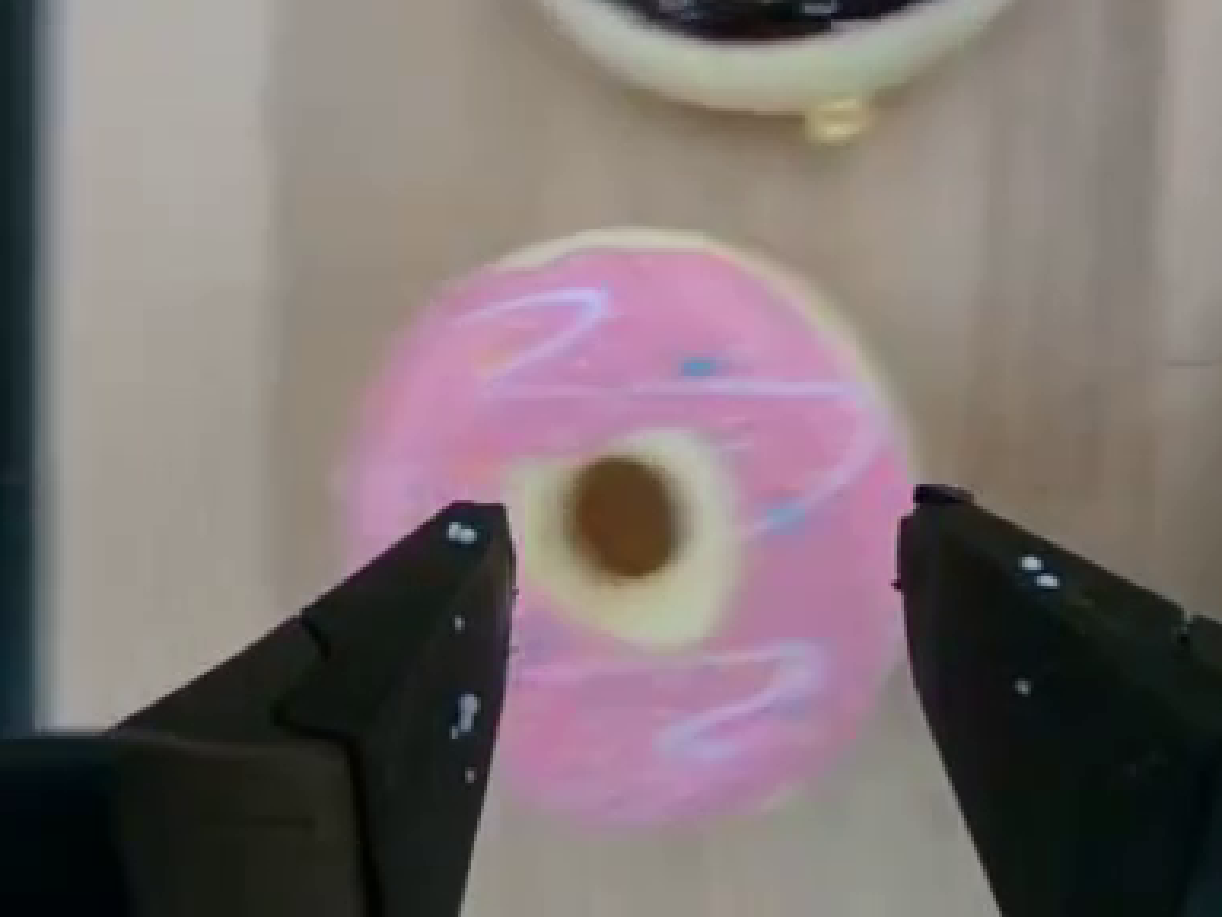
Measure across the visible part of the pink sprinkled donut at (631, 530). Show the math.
Physical size ≈ 7.8 cm
Opposite edges: (487, 268), (816, 765)
Size in the image = sqrt((816 - 487)^2 + (765 - 268)^2) = 596 px
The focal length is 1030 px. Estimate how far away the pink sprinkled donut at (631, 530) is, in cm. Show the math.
Depth = focal length * physical size / size in the image = 1030 * 7.8 / 596 = 13.5 cm
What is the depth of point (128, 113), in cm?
17.7
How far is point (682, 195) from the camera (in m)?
0.16
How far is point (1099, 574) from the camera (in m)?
0.08
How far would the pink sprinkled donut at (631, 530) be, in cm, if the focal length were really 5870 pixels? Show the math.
Depth = focal length * physical size / size in the image = 5870 * 7.8 / 596 = 76.8 cm
